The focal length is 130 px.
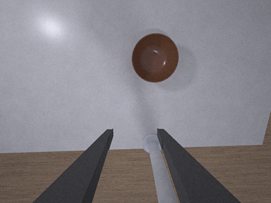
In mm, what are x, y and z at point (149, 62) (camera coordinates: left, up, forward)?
(-51, 144, 488)

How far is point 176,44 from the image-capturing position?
1.567ft

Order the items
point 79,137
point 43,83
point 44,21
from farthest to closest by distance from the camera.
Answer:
point 79,137 > point 43,83 > point 44,21

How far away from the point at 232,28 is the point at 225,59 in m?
0.107

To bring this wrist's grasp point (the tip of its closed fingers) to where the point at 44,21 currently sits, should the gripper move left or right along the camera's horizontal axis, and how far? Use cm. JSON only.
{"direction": "left", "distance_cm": 31.2}

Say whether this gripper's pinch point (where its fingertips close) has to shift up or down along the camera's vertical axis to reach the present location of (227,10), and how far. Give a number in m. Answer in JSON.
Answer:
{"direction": "up", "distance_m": 0.354}

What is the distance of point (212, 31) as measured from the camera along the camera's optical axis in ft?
1.544

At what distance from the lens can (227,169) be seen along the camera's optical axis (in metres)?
1.445

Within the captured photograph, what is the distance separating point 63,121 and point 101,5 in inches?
17.95

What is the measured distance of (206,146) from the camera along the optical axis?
0.590 m

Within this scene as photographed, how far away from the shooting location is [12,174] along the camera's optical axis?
1385 mm

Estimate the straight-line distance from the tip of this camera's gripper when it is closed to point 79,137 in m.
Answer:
0.476

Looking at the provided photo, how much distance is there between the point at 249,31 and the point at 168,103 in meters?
0.385

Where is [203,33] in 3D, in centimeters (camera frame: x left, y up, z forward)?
(-24.3, 24.6, 47.1)

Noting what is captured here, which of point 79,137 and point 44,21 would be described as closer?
point 44,21

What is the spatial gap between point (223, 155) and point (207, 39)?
1.399 meters

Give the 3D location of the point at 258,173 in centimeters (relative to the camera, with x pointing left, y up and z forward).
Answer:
(-138.7, -80.6, 147.0)

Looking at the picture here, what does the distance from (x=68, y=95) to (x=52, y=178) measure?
4.566 ft

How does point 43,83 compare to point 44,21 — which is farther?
point 43,83

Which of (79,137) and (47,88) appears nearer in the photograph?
(47,88)

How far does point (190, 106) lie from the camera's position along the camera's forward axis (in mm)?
539

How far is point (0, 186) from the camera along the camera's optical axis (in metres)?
1.422

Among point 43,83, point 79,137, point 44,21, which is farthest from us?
point 79,137

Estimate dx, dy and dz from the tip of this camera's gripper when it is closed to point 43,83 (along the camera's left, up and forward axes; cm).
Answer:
(35.0, 10.9, 33.4)

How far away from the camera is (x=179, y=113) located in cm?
54.6

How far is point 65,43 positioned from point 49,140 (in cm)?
40.8

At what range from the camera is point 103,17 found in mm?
450
